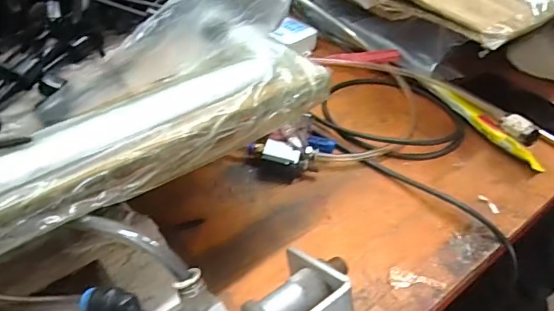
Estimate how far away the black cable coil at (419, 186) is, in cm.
49.1
